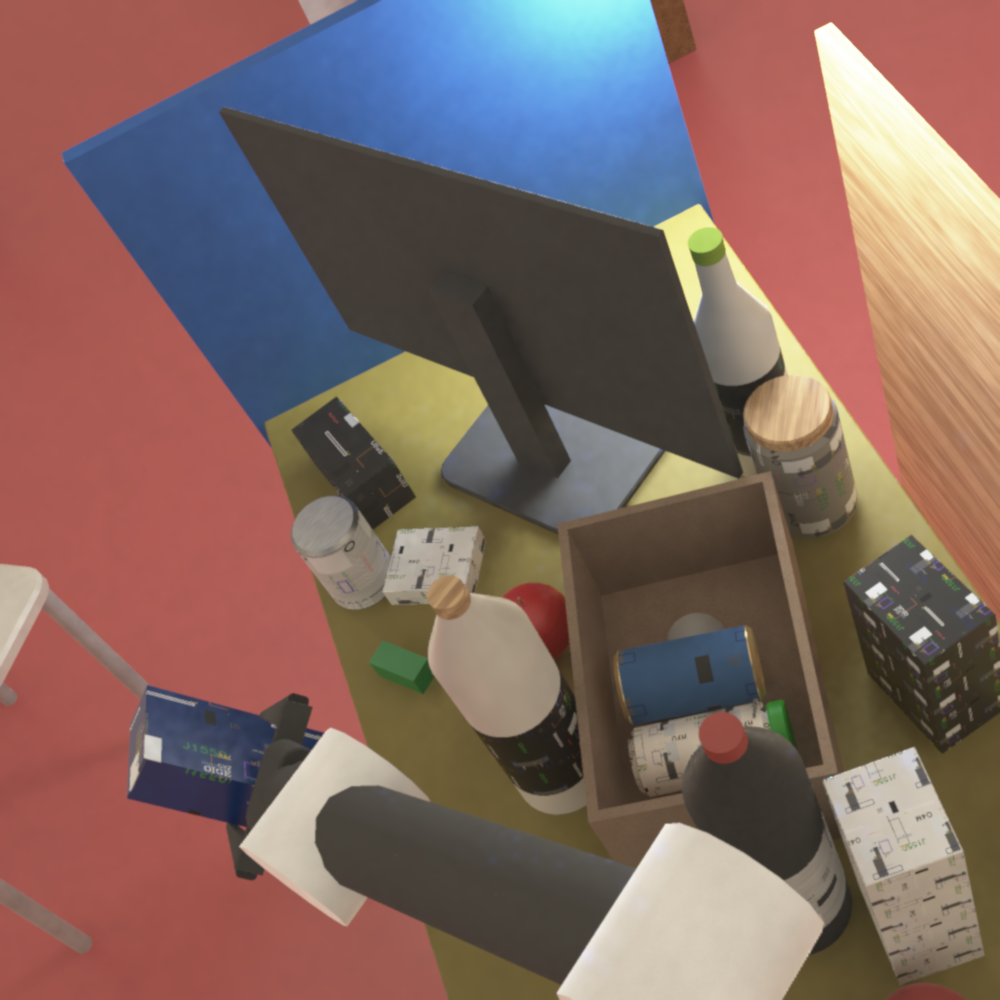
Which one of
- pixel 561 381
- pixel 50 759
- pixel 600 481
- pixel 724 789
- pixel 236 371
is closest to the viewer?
pixel 724 789

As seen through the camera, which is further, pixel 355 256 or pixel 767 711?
pixel 355 256

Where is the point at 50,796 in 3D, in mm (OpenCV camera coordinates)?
(-760, 501, 2502)

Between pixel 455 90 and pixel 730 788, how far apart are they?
0.83m

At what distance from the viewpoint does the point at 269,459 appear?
2.80 metres

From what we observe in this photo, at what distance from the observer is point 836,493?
4.469ft

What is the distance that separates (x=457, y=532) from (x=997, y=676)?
1.839ft

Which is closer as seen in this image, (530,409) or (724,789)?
(724,789)

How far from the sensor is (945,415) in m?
1.86

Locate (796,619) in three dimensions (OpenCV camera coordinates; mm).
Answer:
(246, 99, 1229)

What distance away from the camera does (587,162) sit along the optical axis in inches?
64.25

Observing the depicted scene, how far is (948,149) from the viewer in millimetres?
1462

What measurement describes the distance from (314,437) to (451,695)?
0.51 meters

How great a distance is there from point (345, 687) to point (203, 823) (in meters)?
0.31

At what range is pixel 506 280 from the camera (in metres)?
1.32

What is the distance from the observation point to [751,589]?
4.585 ft

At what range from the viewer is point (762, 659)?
135.1 cm

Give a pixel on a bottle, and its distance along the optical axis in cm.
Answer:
[508,692], 116.2 cm
